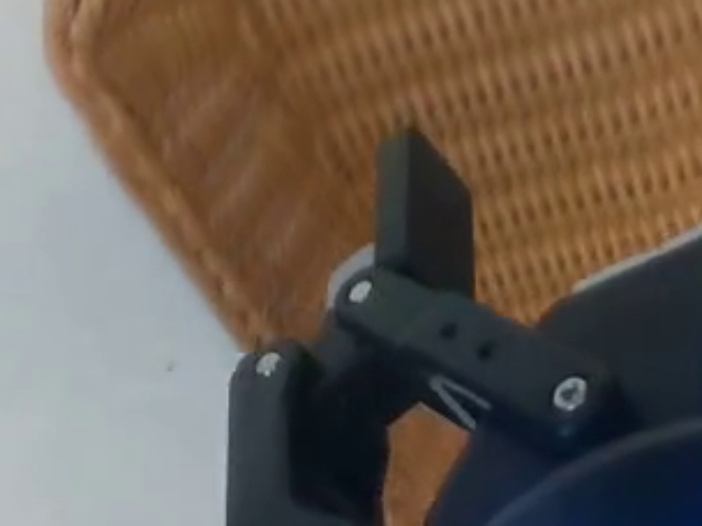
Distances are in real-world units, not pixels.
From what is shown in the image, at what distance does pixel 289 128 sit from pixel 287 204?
0.92 inches

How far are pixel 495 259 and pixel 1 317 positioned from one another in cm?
18.0

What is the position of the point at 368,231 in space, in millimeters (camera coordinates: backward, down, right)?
(-458, -10, 6)

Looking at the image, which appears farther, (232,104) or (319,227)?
(319,227)

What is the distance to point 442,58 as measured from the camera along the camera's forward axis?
0.414 meters

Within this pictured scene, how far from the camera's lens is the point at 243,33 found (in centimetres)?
41.1

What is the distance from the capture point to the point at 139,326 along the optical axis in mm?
513

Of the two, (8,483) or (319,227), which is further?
(8,483)

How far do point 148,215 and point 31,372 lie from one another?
162 millimetres

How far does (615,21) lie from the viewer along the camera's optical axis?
15.83 inches

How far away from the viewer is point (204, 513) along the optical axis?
1.906ft

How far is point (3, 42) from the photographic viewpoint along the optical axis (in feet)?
1.433

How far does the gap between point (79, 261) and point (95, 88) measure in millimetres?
139

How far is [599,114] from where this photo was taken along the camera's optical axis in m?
0.424

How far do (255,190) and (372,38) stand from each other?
2.24 inches

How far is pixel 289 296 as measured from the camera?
0.433 m

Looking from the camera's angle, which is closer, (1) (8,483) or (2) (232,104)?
(2) (232,104)

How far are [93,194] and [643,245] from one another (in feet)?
0.598

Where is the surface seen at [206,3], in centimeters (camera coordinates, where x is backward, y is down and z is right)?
(-39.5, -7.2, -4.0)

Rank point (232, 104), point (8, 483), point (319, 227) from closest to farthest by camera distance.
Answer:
point (232, 104) < point (319, 227) < point (8, 483)

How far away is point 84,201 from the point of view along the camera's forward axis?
18.76 inches

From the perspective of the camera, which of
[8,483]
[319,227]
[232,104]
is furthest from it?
[8,483]

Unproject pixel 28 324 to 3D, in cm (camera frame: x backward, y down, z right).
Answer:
(-51.7, 2.2, -11.4)
